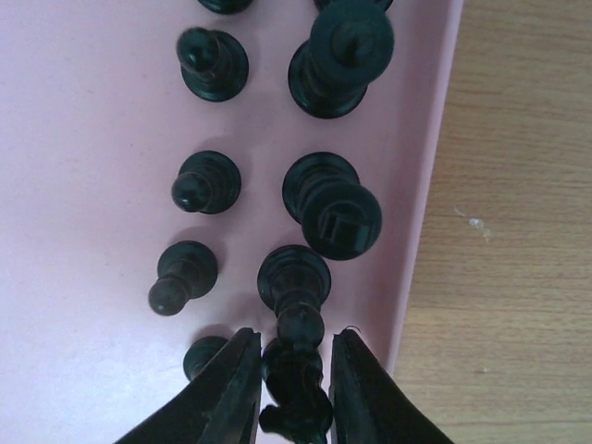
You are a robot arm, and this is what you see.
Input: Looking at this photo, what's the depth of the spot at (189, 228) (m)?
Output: 0.096 m
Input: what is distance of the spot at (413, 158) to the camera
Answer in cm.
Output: 9.4 cm
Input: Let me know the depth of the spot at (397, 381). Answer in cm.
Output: 11.3 cm
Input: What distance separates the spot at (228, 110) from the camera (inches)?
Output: 3.5 in
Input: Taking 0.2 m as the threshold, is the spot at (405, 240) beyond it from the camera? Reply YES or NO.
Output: NO
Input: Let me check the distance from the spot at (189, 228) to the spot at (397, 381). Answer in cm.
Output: 7.9 cm
